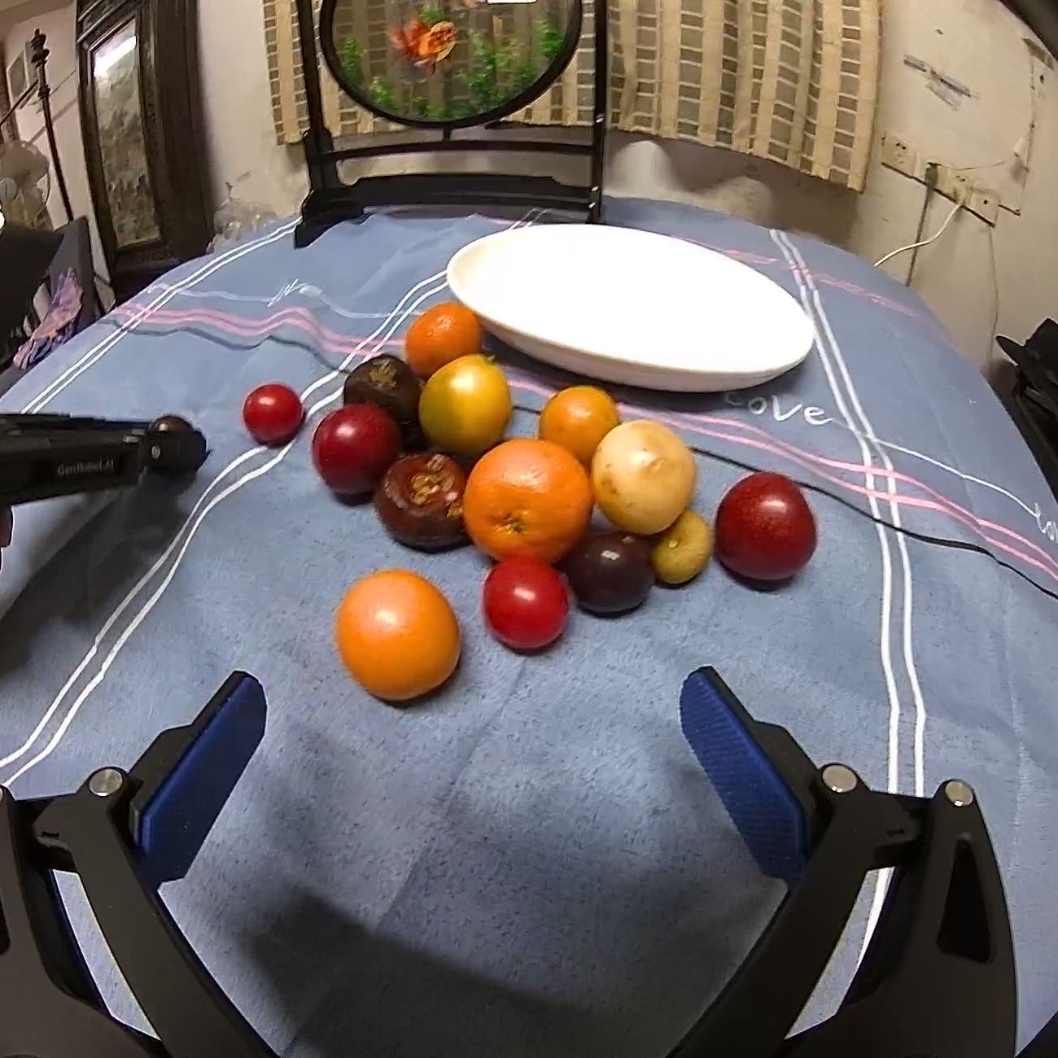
Prompt: The lone orange at pixel (x=399, y=633) is fixed. To meet it, should the white oval plate at pixel (x=632, y=305) go farther from the camera or closer to the camera? Reply with one of those two words.
Response: closer

Prompt: To place the lone orange at pixel (x=399, y=633) at the white oval plate at pixel (x=632, y=305), which direction across the image would it travel, left or right?
Response: right

Prompt: Does the lone orange at pixel (x=399, y=633) stay within the width that fits between gripper fingers opened to 2 centimeters? Write 1 for yes and 0 for no.
Response: 0

Prompt: To land on the white oval plate at pixel (x=632, y=305), should the lone orange at pixel (x=399, y=633) move up or down on screen?
Response: up

